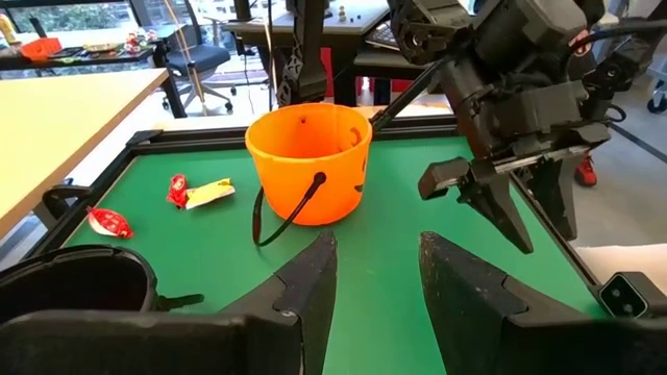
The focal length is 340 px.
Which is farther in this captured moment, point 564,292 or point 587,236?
point 587,236

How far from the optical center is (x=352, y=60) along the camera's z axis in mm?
991

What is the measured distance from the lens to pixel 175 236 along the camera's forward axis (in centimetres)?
50.8

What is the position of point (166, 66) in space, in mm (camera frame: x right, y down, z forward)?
(-1044, -766, 2052)

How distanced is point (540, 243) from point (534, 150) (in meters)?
0.21

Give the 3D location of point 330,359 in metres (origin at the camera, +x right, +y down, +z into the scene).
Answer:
(-0.006, 0.177, 0.351)

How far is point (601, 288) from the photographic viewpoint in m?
0.38

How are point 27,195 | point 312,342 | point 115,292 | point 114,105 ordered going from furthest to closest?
point 114,105
point 27,195
point 115,292
point 312,342

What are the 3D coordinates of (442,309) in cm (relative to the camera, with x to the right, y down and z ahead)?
(2.7, 3.0, 8.4)

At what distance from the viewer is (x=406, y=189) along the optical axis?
575 millimetres

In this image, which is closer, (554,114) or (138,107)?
(554,114)

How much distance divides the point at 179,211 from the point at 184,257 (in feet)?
0.36

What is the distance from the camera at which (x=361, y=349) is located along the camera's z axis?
1.177ft

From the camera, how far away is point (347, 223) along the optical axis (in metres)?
0.52

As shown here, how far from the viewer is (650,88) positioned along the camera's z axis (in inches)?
111.38

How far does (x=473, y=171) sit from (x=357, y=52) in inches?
30.98

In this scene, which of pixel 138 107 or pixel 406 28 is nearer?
pixel 406 28

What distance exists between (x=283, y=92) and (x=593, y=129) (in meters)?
0.50

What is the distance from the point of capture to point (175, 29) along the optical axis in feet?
6.83

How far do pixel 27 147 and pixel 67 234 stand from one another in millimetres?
349

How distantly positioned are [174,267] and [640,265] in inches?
28.92

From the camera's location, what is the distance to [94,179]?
64.2 centimetres

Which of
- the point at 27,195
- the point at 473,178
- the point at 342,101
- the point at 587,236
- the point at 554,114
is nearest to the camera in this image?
the point at 554,114
